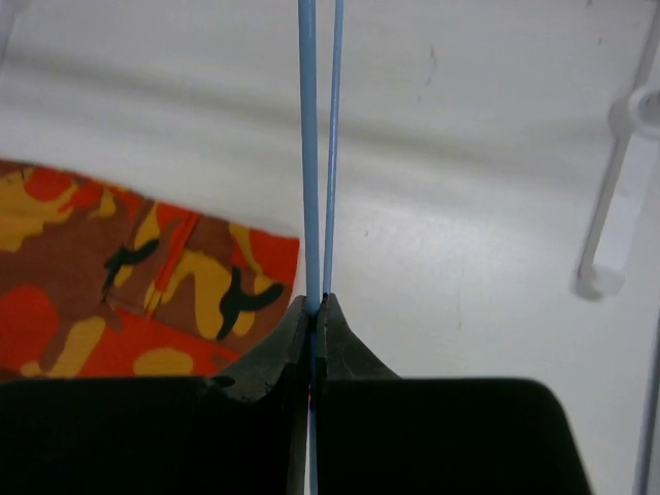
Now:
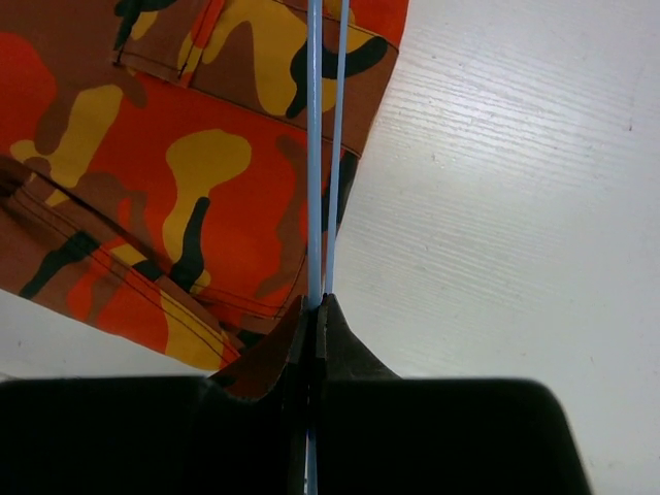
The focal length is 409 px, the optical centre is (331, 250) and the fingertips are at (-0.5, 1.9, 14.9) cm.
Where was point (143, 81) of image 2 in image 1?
[120, 315]
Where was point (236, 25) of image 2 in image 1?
[184, 276]
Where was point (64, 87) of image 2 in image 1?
[64, 320]
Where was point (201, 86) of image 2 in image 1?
[159, 318]
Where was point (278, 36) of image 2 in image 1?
[212, 283]
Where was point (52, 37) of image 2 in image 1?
[59, 285]
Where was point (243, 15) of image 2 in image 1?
[189, 269]
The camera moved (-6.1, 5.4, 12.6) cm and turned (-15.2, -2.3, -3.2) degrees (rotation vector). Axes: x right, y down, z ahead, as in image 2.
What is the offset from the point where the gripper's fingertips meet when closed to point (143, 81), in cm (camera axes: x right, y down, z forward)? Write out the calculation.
In image 1: (120, 315)
Lens distortion: small
With the camera's turn undone = (120, 315) rotated by (15.2, 2.3, 3.2) degrees = (141, 194)
Shift in y = 194 − 81 = 113 px
Pixels from centre = 194 − 250 = -56 px
Depth = (focal length × move down − pixels from centre × move ahead) / shift = (409 × 5.4 − (-56) × 12.6) / 113 = (2208.6 − (-705.6)) / 113 = 2914.2 / 113 = 25.8 cm
Right of the camera ≈ -12.0 cm
Down from the camera ≈ -10.8 cm
From the fingertips = (right, down, depth) − fingertips = (-12.0, -10.8, 25.8) − (-0.5, 1.9, 14.9) = (-11.5, -12.7, 10.9) cm
If I closed now, would that point be between the fingertips? no
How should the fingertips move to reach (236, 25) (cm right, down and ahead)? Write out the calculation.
In image 1: (184, 276)
Lens distortion: small
With the camera's turn undone = (184, 276) rotated by (15.2, 2.3, 3.2) degrees = (201, 159)
Shift in y = 159 − 25 = 134 px
Pixels from centre = 159 − 250 = -91 px
Depth = (focal length × move down − pixels from centre × move ahead) / shift = (409 × 5.4 − (-91) × 12.6) / 134 = (2208.6 − (-1146.6)) / 134 = 3355.2 / 134 = 25.0 cm
Right of the camera ≈ -5.9 cm
Down from the camera ≈ -13.9 cm
From the fingertips = (right, down, depth) − fingertips = (-5.9, -13.9, 25.0) − (-0.5, 1.9, 14.9) = (-5.4, -15.8, 10.1) cm
If I closed now, would that point be between the fingertips? no
